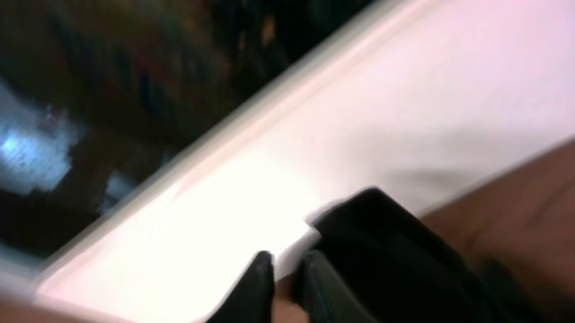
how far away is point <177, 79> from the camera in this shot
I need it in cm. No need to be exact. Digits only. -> 152
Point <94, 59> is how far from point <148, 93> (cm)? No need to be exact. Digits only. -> 28
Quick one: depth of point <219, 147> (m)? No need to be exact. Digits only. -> 0.46
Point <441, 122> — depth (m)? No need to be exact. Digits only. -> 0.45
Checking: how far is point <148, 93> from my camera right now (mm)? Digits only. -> 1529
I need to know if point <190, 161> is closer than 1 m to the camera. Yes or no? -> Yes.
